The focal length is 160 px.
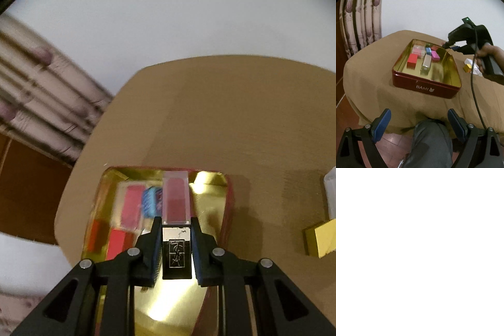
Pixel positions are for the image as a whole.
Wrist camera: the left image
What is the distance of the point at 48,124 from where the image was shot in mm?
589

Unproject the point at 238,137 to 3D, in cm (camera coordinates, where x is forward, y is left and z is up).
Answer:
(23.6, -11.2, 5.0)

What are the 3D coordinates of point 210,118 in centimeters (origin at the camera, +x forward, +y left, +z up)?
(27.8, -7.8, 9.3)

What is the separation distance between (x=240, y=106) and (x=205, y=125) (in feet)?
0.269

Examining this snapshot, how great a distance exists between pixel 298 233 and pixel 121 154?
0.345 metres

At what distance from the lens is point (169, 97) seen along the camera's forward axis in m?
0.362

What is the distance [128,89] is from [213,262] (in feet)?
1.807

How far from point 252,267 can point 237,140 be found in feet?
0.683

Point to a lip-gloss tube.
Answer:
[176,204]

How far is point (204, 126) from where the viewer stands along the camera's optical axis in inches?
10.81

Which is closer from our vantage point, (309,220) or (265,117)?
(309,220)

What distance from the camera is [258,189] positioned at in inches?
7.32

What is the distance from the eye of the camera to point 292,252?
0.421 ft

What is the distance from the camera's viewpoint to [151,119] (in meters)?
0.345

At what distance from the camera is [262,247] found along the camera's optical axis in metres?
0.151

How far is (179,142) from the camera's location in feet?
0.915

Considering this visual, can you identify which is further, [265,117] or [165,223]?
[265,117]

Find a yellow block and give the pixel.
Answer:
(322,241)

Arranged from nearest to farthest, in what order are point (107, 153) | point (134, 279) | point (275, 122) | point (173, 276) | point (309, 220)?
point (134, 279)
point (173, 276)
point (309, 220)
point (275, 122)
point (107, 153)
